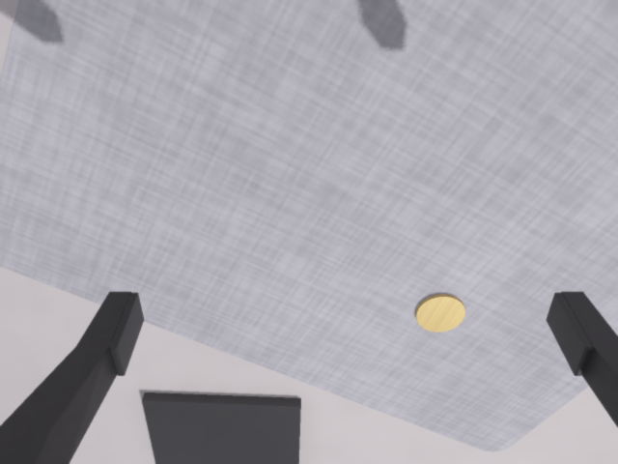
The distance between the camera and the tile at (222,428) comes out to 12.5 inches.
Depth-wise, of point (390,439) and point (52,327), the nearer is point (52,327).
Looking through the camera, the coin at (440,312) is about 10.5 inches away.
The 3D distance between point (519,357) and the coin at (440,312) comes to 2.2 inches.
distance from point (230,80) to the tile at (222,428) is roughly 8.0 inches
